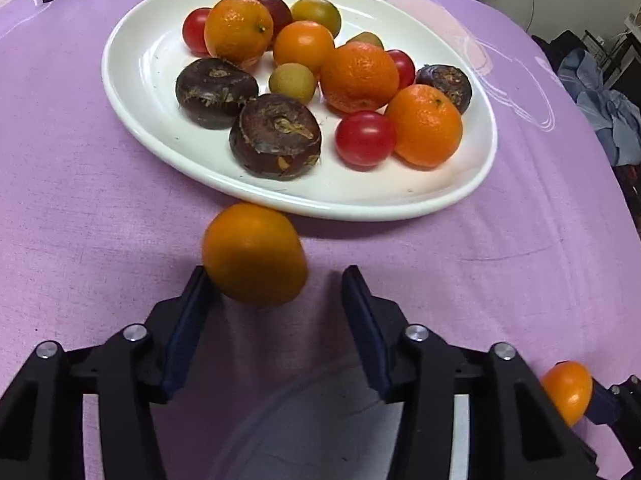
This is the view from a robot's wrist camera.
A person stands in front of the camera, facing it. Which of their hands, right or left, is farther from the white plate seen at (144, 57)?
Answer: Left.
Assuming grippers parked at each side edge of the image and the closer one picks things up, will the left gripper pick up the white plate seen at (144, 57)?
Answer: Yes.
